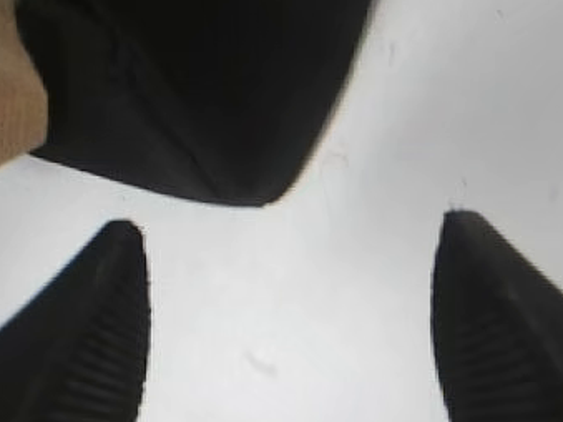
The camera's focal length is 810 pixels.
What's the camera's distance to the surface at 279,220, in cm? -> 36.7
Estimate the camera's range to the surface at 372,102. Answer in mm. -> 356
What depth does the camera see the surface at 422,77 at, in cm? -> 35.0
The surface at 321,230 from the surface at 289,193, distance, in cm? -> 2.1
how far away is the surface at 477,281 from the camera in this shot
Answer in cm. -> 9.9
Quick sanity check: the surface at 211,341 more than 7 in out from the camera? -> yes
